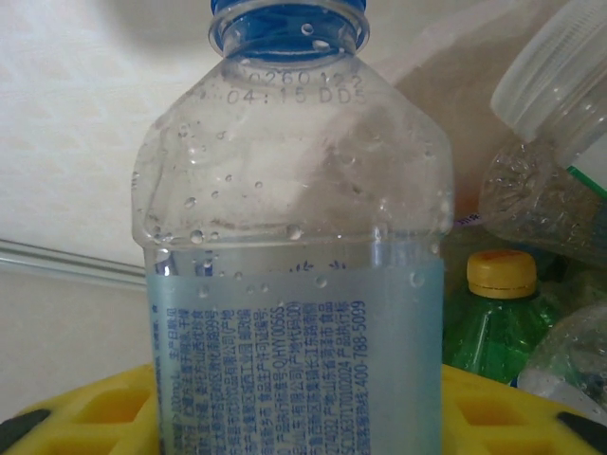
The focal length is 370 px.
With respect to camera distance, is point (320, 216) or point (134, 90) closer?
point (320, 216)

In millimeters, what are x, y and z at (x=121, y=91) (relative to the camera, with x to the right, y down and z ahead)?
(-175, -134, 357)

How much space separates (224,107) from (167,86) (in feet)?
1.09

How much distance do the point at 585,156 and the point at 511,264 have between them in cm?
8.0

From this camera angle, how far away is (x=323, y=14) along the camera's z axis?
0.236ft

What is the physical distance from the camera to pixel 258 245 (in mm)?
58

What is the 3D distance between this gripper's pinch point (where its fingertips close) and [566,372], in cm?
8.8

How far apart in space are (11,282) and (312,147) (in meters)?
0.76

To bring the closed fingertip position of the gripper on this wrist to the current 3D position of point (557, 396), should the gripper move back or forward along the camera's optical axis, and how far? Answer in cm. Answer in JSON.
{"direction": "forward", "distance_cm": 2.5}

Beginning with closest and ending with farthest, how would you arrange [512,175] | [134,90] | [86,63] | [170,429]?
1. [170,429]
2. [512,175]
3. [86,63]
4. [134,90]

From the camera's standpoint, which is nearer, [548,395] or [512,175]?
[548,395]

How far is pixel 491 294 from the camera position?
175mm

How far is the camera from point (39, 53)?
0.31 m

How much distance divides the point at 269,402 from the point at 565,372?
112 mm

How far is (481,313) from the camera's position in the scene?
0.18 metres

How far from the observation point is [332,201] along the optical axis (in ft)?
0.20

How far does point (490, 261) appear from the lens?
0.18m

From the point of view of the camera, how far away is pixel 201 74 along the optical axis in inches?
13.75

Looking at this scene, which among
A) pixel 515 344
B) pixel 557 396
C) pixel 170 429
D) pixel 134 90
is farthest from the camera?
pixel 134 90

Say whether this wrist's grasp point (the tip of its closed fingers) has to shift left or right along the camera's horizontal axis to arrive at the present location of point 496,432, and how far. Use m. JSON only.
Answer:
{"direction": "right", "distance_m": 0.030}

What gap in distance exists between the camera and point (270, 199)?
6.1 centimetres

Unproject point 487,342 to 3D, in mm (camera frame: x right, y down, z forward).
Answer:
(86, 52, 173)

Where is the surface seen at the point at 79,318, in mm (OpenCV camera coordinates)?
(-411, 162, 678)

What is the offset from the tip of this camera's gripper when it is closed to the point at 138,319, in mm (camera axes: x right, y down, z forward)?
(-334, 145, 661)

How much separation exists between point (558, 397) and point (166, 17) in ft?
1.13
